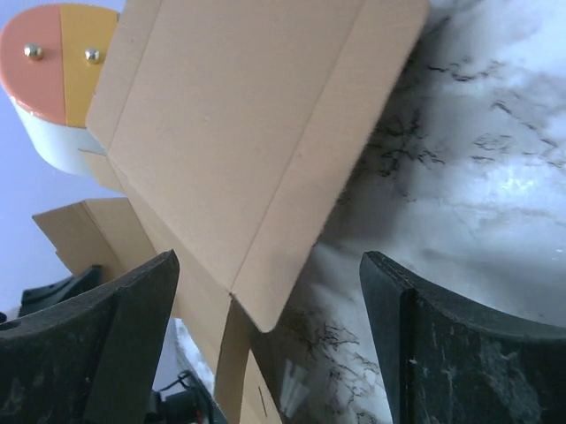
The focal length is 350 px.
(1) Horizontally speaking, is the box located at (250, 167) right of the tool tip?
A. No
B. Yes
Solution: A
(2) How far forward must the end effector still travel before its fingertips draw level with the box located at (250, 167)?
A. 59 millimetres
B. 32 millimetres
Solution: A
